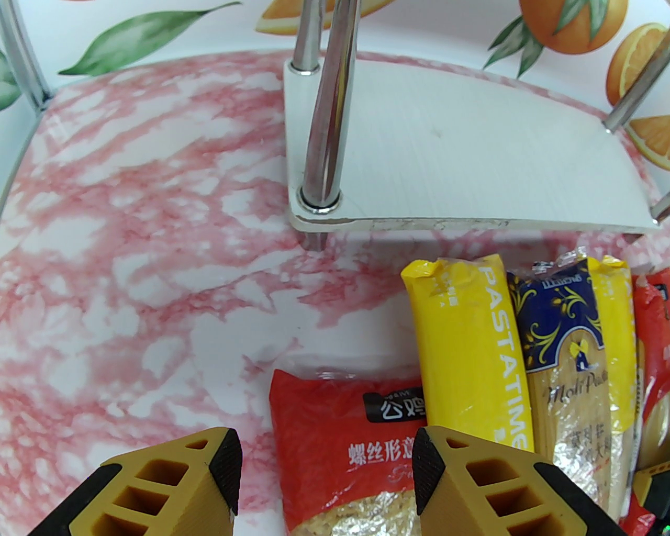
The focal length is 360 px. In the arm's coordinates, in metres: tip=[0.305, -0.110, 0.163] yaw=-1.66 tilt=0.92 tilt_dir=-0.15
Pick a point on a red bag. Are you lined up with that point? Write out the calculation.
Red bag: at (324, 413)
Where the gripper would land if lowered vertically: (293, 429)
Error right in the picture ≈ 0.019 m
Error up in the picture ≈ 0.011 m
Picture right, in the arm's axes = (cos(yaw), sin(yaw)) = (cos(-1.66), sin(-1.66)) = (-0.089, -0.996)
Picture up, in the arm's axes = (-sin(yaw), cos(yaw)) = (0.996, -0.089)
Move = error right × picture right + error up × picture up = 0.019 × (-0.089, -0.996) + 0.011 × (0.996, -0.089) = (0.009, -0.020) m
Goal = tip + move = (0.305, -0.110) + (0.009, -0.020) = (0.314, -0.130) m
Length of the move = √(0.009² + (-0.020)²) = 0.022 m
Lined up (within 0.02 m)? 0.022 ≥ 0.02, so no
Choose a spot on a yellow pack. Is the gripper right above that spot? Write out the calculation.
Yellow pack: at (466, 335)
Where the gripper would land if lowered vertically: (293, 429)
Error right in the picture ≈ 0.102 m
Error up in the picture ≈ 0.050 m
Picture right, in the arm's axes = (cos(yaw), sin(yaw)) = (cos(-1.66), sin(-1.66)) = (-0.089, -0.996)
Picture up, in the arm's axes = (-sin(yaw), cos(yaw)) = (0.996, -0.089)
Move = error right × picture right + error up × picture up = 0.102 × (-0.089, -0.996) + 0.050 × (0.996, -0.089) = (0.041, -0.106) m
Goal = tip + move = (0.305, -0.110) + (0.041, -0.106) = (0.346, -0.216) m
Length of the move = √(0.041² + (-0.106)²) = 0.114 m
Lined up (within 0.02 m)? 0.114 ≥ 0.02, so no
